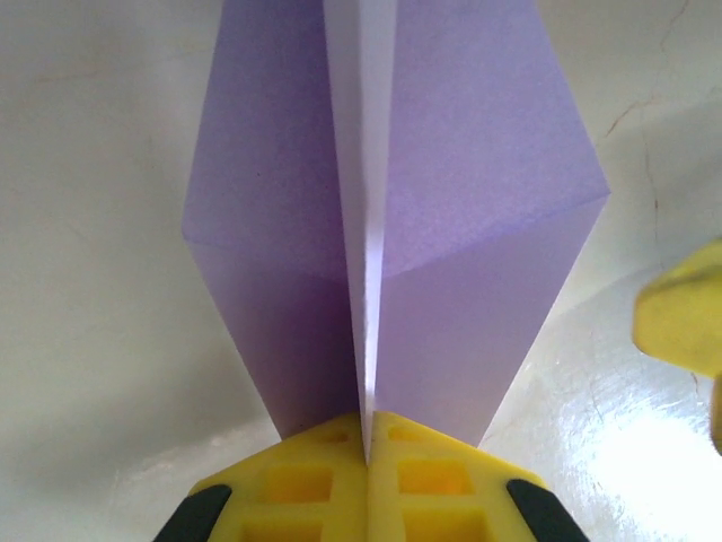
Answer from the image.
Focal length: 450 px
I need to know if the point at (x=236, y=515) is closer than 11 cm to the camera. Yes.
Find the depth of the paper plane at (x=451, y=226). Around 10.3 cm.
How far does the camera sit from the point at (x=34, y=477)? Around 9.6 cm.
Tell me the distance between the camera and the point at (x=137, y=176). Around 9.3 cm.
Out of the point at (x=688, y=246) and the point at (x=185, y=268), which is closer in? The point at (x=185, y=268).
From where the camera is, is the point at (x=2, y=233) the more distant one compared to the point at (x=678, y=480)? No.
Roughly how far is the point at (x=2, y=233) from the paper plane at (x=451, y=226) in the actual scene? Around 9.3 cm.
